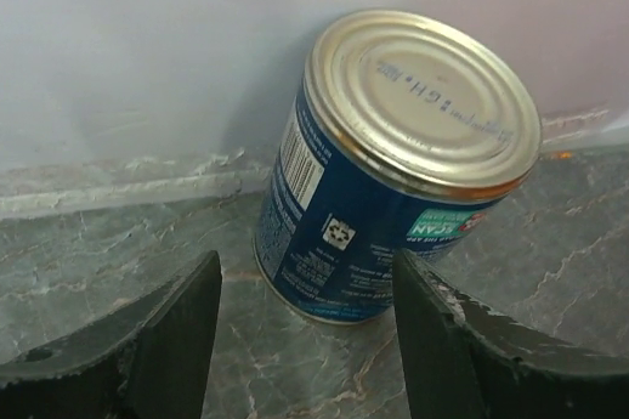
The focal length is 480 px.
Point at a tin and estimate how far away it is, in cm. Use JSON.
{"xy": [414, 131], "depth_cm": 14.6}
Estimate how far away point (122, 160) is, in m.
0.205
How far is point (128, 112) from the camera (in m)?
0.184
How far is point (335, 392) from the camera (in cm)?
20.3
